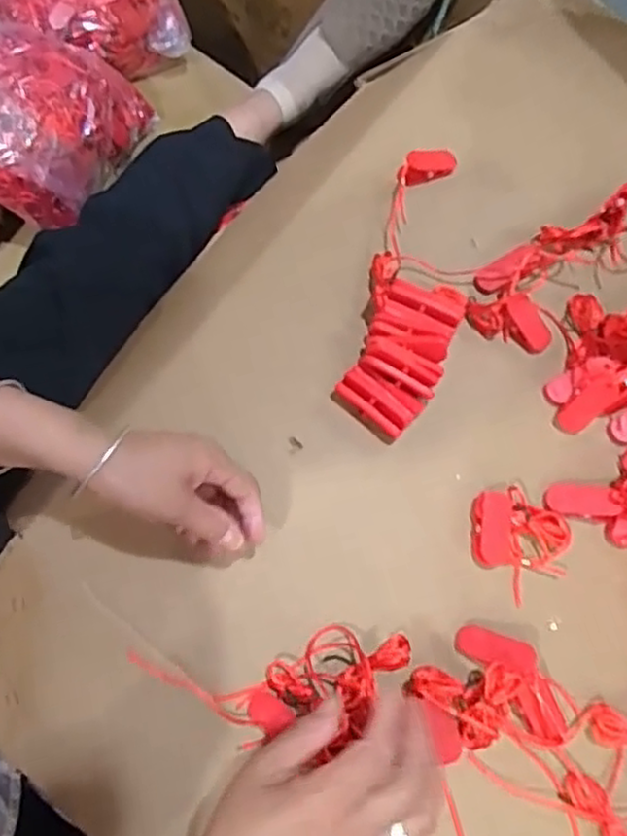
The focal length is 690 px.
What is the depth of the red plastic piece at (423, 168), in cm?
58.0
